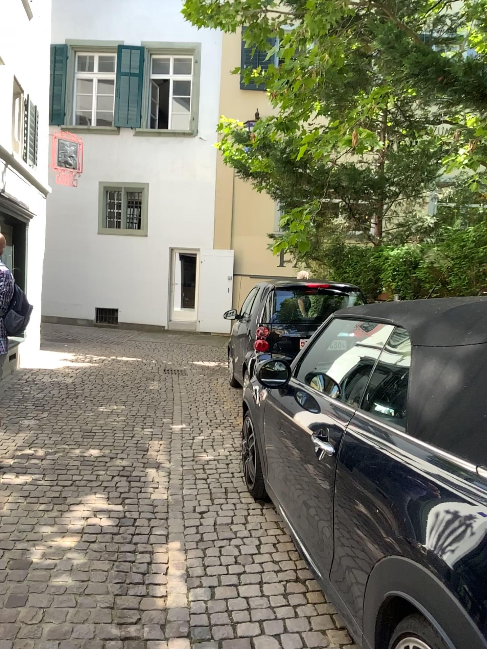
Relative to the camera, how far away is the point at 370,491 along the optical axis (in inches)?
66.3

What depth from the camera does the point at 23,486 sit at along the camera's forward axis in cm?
366

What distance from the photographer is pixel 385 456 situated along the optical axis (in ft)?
5.48

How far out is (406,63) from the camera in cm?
430

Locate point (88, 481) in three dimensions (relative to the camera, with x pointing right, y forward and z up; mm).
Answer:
(-1101, 3816, -1125)

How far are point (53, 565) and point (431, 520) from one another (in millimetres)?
2081

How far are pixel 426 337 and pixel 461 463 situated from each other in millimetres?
522

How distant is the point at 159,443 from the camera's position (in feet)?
15.6

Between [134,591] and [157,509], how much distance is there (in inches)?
35.9

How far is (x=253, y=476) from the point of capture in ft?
12.7

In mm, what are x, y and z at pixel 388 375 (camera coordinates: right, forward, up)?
(495, 1862, -181)

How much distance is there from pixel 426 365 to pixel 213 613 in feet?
4.90

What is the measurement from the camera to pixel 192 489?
379cm

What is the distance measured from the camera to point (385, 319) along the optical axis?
2.06m

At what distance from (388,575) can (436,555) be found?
244 mm

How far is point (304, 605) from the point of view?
2.44 metres

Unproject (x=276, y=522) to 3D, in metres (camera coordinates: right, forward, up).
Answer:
(0.19, 3.30, -1.22)
